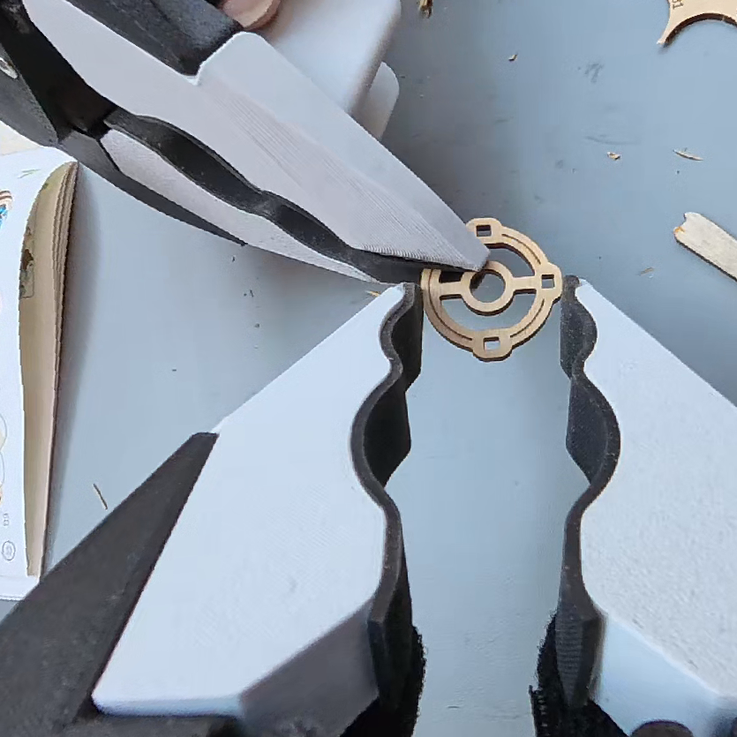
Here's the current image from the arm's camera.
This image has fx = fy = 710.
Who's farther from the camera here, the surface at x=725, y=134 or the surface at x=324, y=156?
The surface at x=725, y=134.
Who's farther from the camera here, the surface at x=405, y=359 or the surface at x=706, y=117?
The surface at x=706, y=117.
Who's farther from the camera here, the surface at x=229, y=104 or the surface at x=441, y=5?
The surface at x=441, y=5.
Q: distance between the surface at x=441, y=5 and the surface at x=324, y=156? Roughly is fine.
~11 centimetres.
